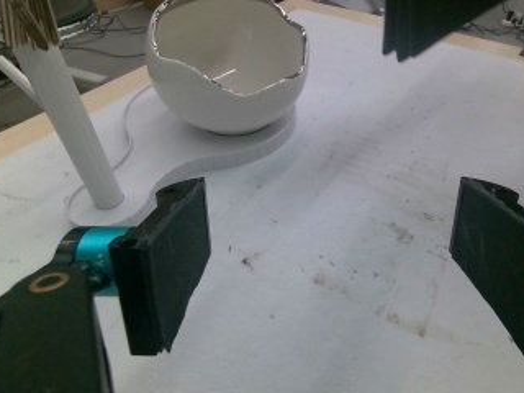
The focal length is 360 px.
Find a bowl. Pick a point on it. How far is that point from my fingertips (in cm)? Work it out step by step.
Where the fingertips would meet: pixel (330, 220), depth ≈ 11.4 cm
Bowl: pixel (231, 69), depth ≈ 35.2 cm
Forward = object depth − fingertip depth = 35.2 − 11.4 = 23.8 cm
Right of the fingertips ≈ -7.7 cm
Down from the fingertips ≈ -13.4 cm
Distance = √(forward² + right² + down²) = √(23.8² + (-7.7)² + (-13.4)²) = 28.4 cm
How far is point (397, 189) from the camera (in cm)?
30.1
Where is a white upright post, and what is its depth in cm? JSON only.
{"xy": [67, 123], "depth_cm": 20.8}
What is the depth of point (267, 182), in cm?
30.0
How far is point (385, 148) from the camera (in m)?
0.341
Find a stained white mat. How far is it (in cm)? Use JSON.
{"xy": [379, 203], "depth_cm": 28.8}
